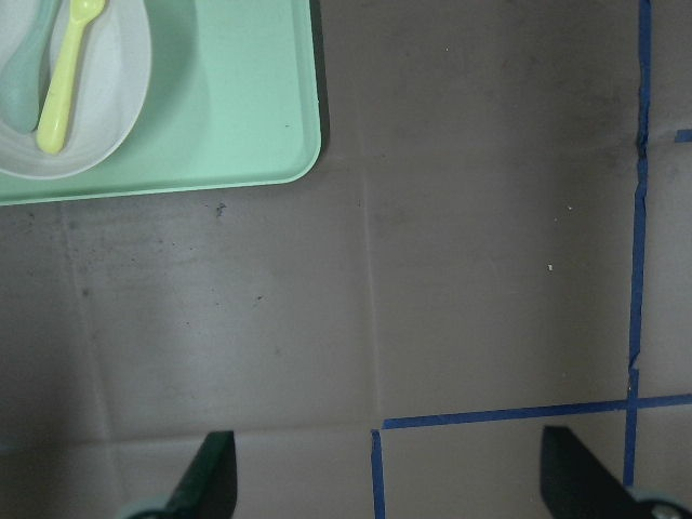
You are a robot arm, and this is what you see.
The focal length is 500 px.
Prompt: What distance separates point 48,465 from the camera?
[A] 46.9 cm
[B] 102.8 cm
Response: A

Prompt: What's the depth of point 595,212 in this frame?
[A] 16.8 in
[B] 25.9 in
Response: A

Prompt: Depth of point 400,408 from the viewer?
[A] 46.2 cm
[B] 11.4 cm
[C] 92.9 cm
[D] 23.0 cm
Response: A

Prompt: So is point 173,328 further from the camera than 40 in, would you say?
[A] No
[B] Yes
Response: A

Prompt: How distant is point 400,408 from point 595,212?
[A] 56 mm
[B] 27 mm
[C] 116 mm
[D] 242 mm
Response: D

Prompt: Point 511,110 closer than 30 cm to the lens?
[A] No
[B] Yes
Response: A

